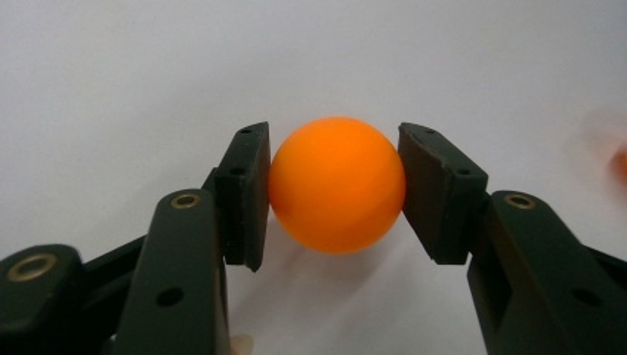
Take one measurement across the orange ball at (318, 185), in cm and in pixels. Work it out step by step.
True span ≈ 4.0 cm
Endpoints: (268, 185), (405, 185)
Span in pixels = 405 - 268 = 137 px
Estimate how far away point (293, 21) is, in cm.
17.2
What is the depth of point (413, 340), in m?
0.108
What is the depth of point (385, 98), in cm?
15.4
